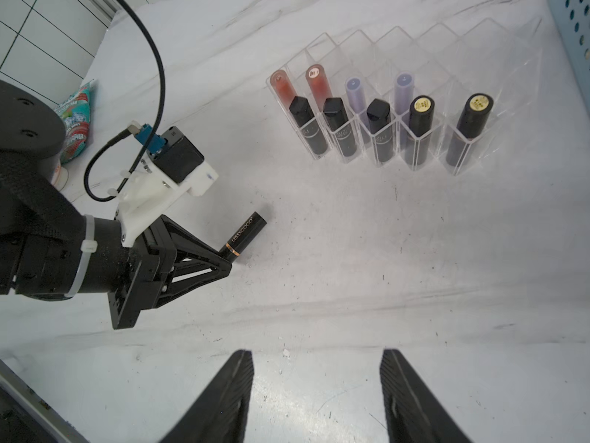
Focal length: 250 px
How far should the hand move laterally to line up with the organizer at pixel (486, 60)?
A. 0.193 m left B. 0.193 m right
B
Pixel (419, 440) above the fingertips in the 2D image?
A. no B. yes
A
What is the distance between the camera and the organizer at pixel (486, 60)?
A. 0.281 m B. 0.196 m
A
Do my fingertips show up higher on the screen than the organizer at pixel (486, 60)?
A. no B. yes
A
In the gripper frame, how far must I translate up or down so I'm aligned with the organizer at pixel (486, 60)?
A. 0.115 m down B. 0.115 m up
B
